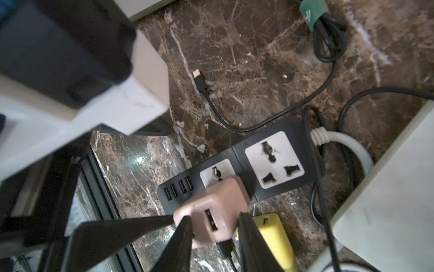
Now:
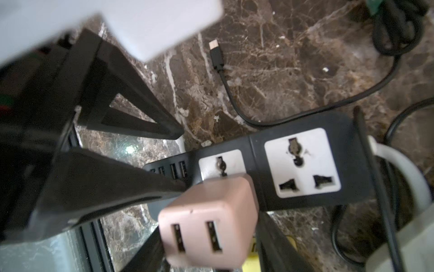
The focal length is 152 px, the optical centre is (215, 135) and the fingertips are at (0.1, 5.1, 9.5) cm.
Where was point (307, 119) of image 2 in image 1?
[271, 126]
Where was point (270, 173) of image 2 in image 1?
[253, 171]
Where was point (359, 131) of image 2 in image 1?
[305, 130]
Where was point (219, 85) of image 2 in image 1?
[205, 99]
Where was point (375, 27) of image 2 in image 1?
[314, 41]
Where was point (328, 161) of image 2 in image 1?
[291, 155]
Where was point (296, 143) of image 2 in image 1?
[267, 145]
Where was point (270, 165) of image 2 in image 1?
[252, 166]
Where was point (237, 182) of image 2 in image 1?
[227, 181]
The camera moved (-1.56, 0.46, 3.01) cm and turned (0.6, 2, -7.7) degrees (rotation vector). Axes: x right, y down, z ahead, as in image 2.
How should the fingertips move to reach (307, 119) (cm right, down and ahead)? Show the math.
Match in image 1: (271, 126)
Lens distortion: small
With the camera's turn undone = (271, 126) rotated by (-0.6, -2, 7.7) degrees = (266, 135)
Parallax in x = 266 - 307 = -41 px
Pixels from centre = 266 - 215 = 51 px
Depth = (focal length · move right - pixels from centre · move ahead) / parallax = (152 · (-1.56) - 51 · 3.01) / (-41) = (-237.12 - 153.51) / (-41) = -390.63 / (-41) = 9.5 cm
Right of the camera = (x - centre x) · depth / focal length = (307 - 215) · 9.5 / 152 = 5.8 cm
Down from the camera = (y - centre y) · depth / focal length = (119 - 135) · 9.5 / 152 = -1.0 cm
From the fingertips = (right, down, depth) - fingertips = (5.8, -1.0, 9.5) - (0.1, 5.1, 9.5) = (5.7, -6.1, 0.0) cm
Between the fingers? no
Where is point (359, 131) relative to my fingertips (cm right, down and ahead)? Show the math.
Match in image 1: (305, 130)
Lens distortion: small
With the camera's turn undone = (305, 130) rotated by (-0.6, -2, 7.7) degrees = (298, 143)
Parallax in x = 298 - 359 = -61 px
Pixels from centre = 298 - 215 = 83 px
Depth = (focal length · move right - pixels from centre · move ahead) / parallax = (152 · (-1.56) - 83 · 3.01) / (-61) = (-237.12 - 249.83) / (-61) = -486.95 / (-61) = 8.0 cm
Right of the camera = (x - centre x) · depth / focal length = (359 - 215) · 8.0 / 152 = 7.6 cm
Down from the camera = (y - centre y) · depth / focal length = (131 - 135) · 8.0 / 152 = -0.2 cm
From the fingertips = (right, down, depth) - fingertips = (7.6, -0.2, 8.0) - (0.1, 5.1, 9.5) = (7.5, -5.3, -1.5) cm
Between the fingers? no
